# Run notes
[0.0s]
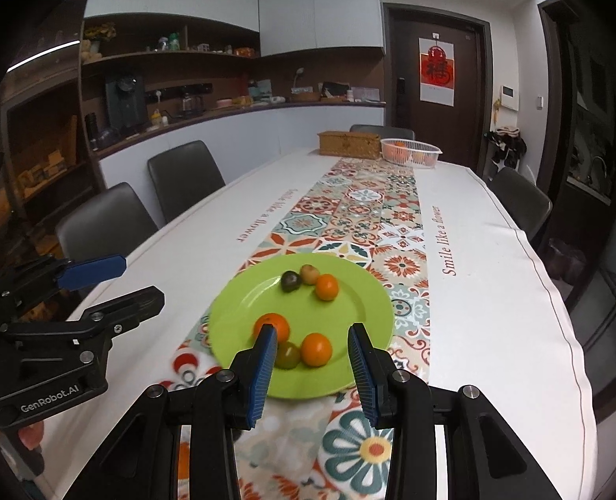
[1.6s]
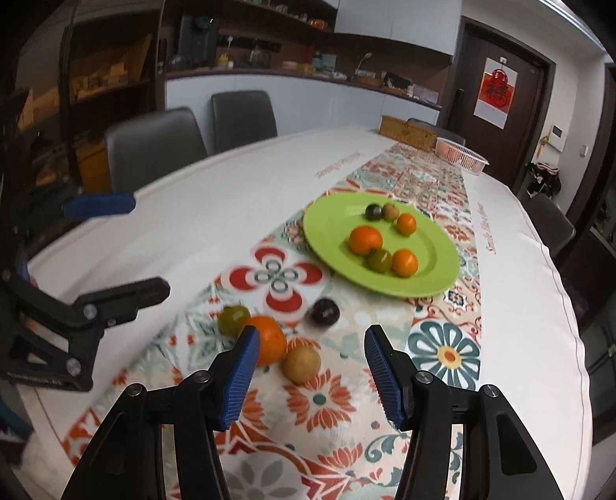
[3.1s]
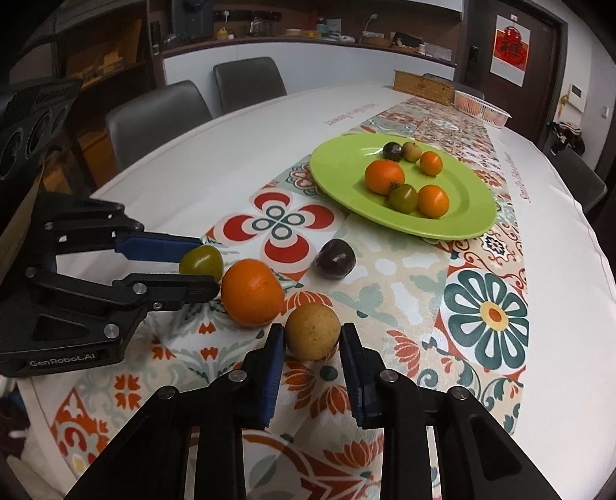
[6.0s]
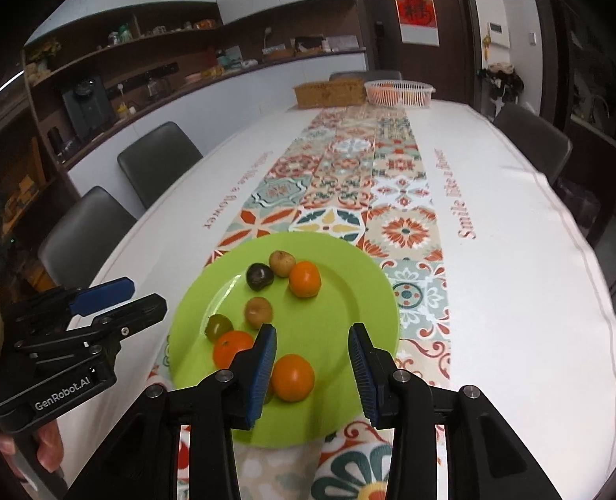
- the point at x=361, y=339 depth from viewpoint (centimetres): 10.1
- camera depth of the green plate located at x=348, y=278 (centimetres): 22.5
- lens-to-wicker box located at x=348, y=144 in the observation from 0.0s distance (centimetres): 93.9
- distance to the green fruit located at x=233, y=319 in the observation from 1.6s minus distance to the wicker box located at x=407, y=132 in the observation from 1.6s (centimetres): -73.7
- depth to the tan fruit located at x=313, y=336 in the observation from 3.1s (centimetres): 10.2
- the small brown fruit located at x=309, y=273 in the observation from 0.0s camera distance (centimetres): 31.8
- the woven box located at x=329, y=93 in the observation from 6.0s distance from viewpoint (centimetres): 76.0
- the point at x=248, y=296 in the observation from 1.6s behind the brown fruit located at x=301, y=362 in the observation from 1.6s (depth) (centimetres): 6.9
